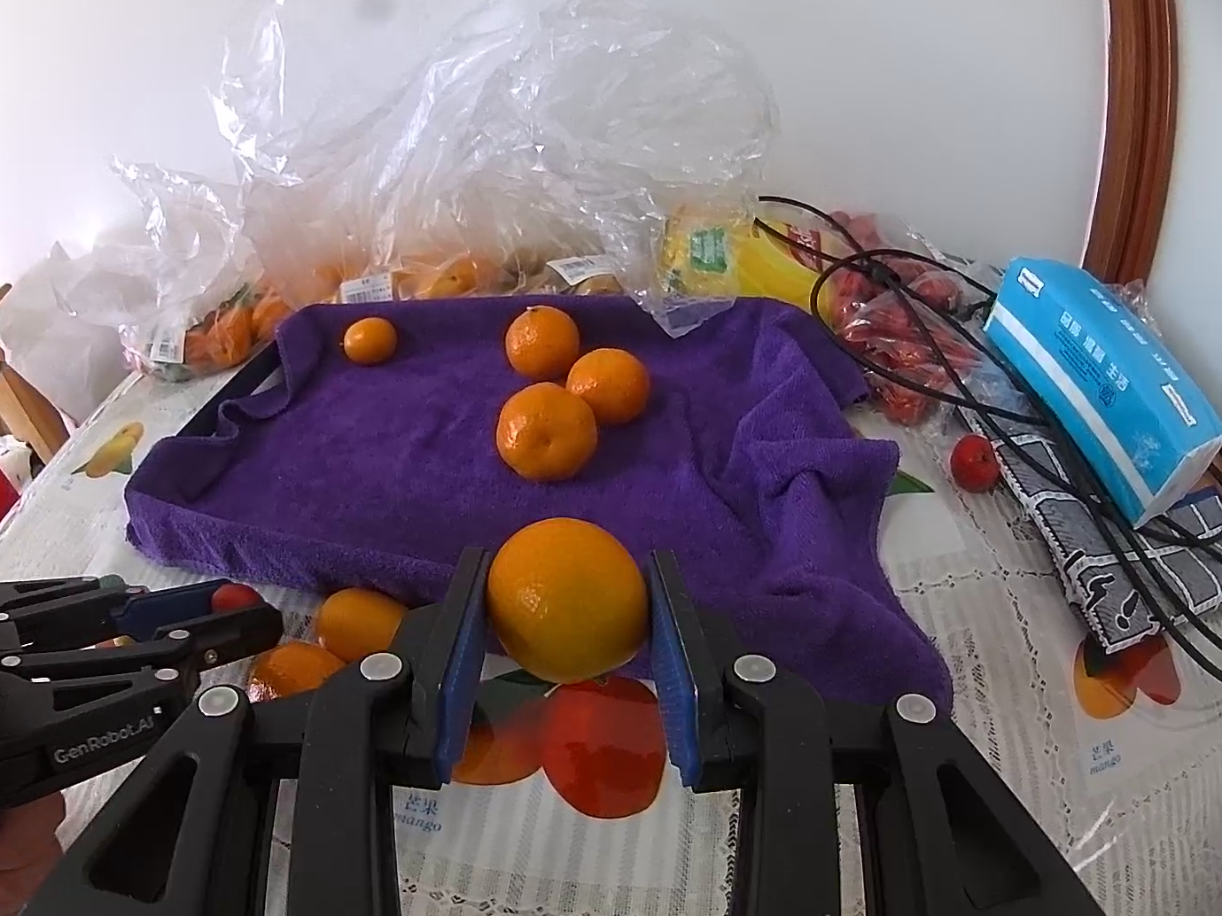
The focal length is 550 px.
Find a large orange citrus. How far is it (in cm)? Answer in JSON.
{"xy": [545, 345], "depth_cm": 29.6}
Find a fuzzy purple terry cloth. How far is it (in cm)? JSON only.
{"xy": [343, 477], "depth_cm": 26.7}
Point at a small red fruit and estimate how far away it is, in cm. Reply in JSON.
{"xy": [973, 456], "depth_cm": 20.6}
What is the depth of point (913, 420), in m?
0.246
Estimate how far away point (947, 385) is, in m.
0.230
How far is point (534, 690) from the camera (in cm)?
17.2
